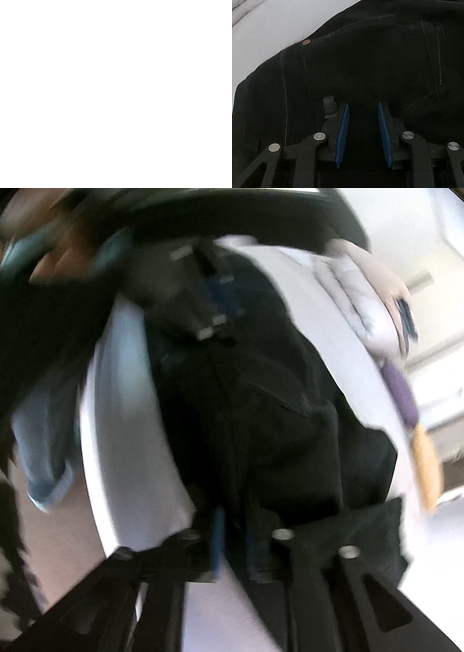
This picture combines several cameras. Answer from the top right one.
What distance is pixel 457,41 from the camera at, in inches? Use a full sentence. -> Measured from the camera, pixel 457,41 is 4.1 in away.
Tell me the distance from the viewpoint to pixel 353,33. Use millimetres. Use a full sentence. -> The depth of pixel 353,33 is 127 mm.
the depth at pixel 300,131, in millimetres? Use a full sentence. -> Pixel 300,131 appears at a camera distance of 120 mm.
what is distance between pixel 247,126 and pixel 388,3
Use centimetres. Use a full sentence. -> The distance of pixel 247,126 from pixel 388,3 is about 21.6 cm.
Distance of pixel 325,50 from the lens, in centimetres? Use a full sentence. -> From the lens, pixel 325,50 is about 12.9 cm away.
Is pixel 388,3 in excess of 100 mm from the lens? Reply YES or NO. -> YES.
